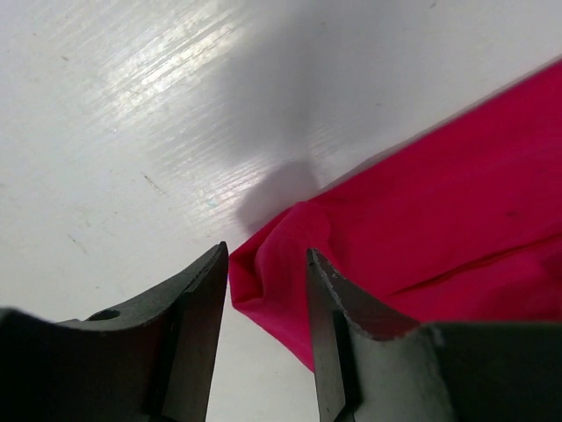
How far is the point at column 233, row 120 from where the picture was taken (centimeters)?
Close to 17.1 centimeters.
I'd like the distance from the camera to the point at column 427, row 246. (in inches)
8.3 inches.
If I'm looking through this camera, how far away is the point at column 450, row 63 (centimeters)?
I'd estimate 16.2 centimeters.
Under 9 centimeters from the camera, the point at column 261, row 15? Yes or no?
no
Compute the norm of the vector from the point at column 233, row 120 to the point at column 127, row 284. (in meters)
About 0.130 meters.
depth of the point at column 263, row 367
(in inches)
It's about 10.6 inches away.
